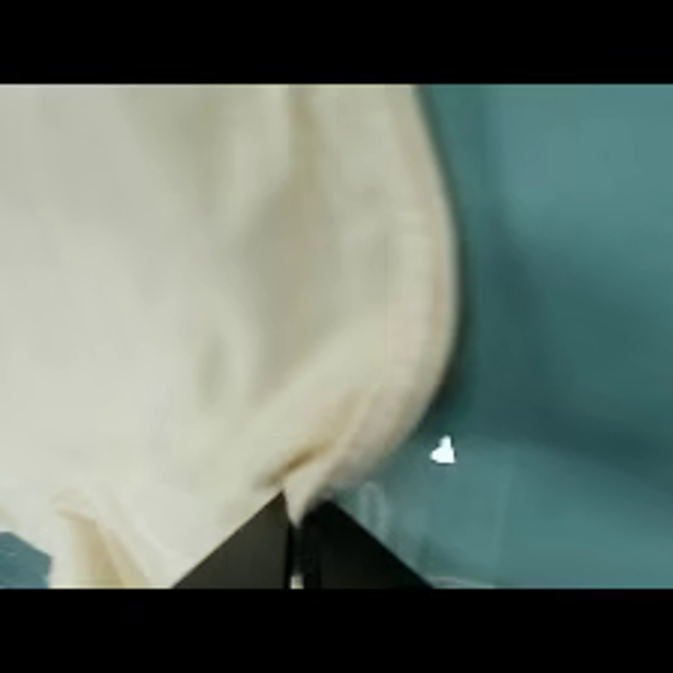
In terms of depth, which comes first from the camera: point <551, 569> or point <533, 277>? point <533, 277>
In terms of depth, which comes first from the camera: point <557, 193> or point <491, 377>? point <557, 193>
In terms of depth, which comes first from the camera: point <530, 503> or point <650, 229>? point <650, 229>
Please give distance of point <650, 229> from point <491, 377>. I need it in cm. Just the number. 4.7
